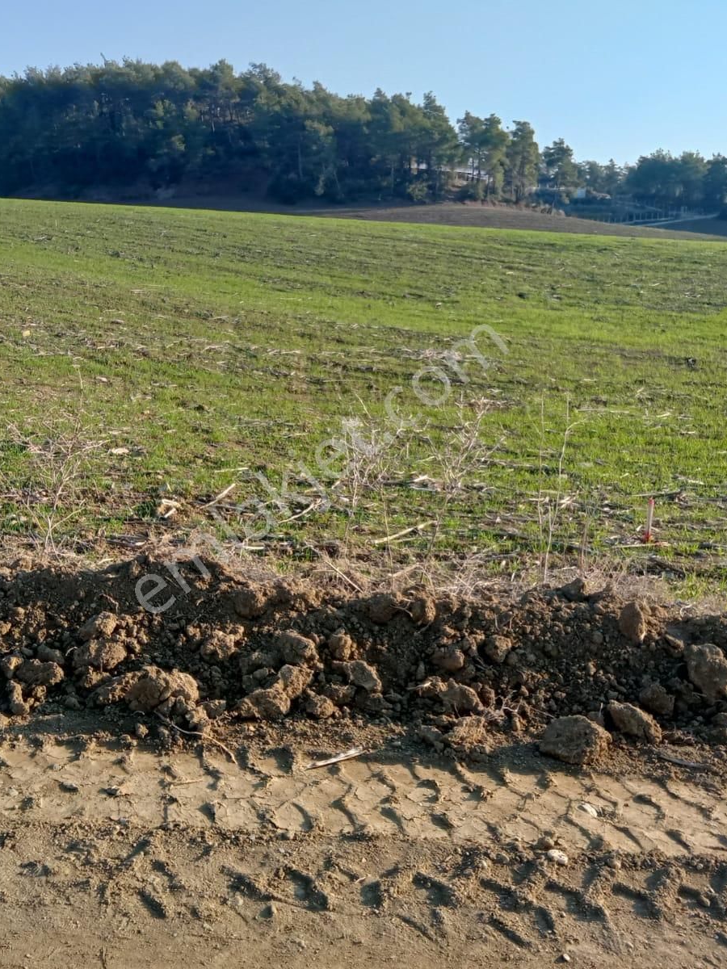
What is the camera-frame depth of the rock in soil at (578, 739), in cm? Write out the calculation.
Edges: (539, 740), (611, 740)
Actual size across the view: about 33.1 cm
Apparent size = 611 - 539 = 72 px
Focal length: about 890 px
Depth = focal length * actual size / apparent size = 890 * 33.1 / 72 = 409.2 cm
